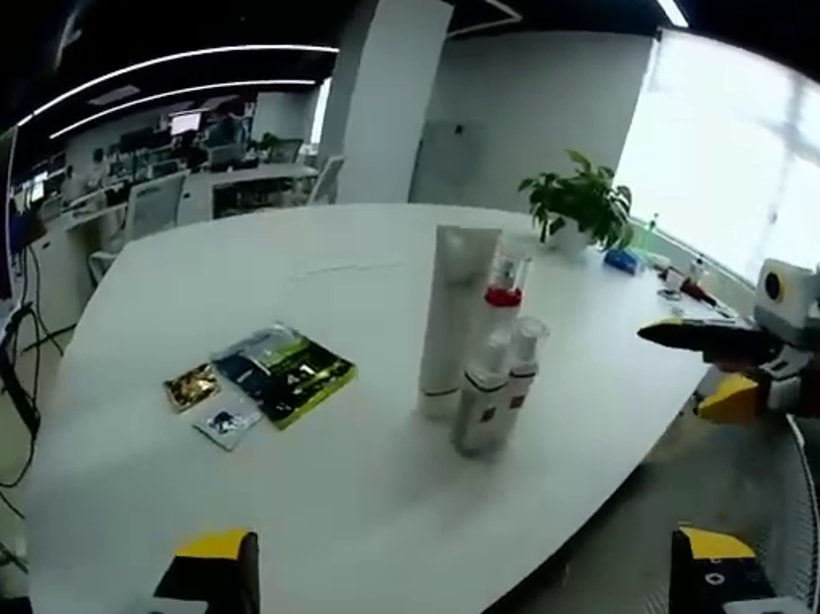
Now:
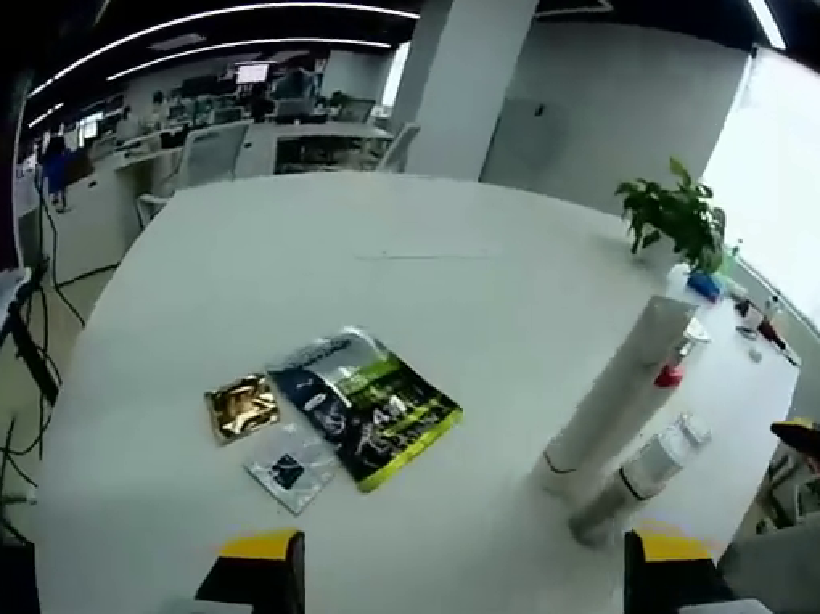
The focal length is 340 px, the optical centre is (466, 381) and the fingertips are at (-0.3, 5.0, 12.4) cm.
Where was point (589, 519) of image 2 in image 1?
[461, 428]
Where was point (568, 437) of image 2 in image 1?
[428, 364]
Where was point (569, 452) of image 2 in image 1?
[433, 376]
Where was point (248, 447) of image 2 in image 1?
[196, 412]
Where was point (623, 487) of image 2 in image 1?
[470, 387]
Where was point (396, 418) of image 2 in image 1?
[305, 379]
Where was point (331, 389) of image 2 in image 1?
[257, 365]
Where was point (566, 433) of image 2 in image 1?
[425, 361]
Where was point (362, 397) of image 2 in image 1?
[279, 368]
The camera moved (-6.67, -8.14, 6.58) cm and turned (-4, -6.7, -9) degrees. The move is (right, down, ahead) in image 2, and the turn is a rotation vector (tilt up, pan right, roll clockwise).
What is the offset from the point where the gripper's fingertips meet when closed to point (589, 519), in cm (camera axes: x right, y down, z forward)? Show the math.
Match in image 1: (461, 428)
Lens distortion: too large to triangulate
Depth ≈ 23.0 cm
Right of the camera ≈ 9.3 cm
Down from the camera ≈ 10.4 cm
From the fingertips = (right, down, depth) - fingertips = (9.3, 10.4, 23.0) - (-0.3, 5.0, 12.4) = (9.6, 5.4, 10.6) cm
Is that point where the fingertips would close? no
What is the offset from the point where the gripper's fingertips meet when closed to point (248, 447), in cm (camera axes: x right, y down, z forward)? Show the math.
Match in image 1: (196, 412)
Lens distortion: too large to triangulate
Depth ≈ 22.6 cm
Right of the camera ≈ -17.3 cm
Down from the camera ≈ 5.2 cm
From the fingertips = (right, down, depth) - fingertips = (-17.3, 5.2, 22.6) - (-0.3, 5.0, 12.4) = (-17.0, 0.2, 10.2) cm
Is that point where the fingertips would close? no
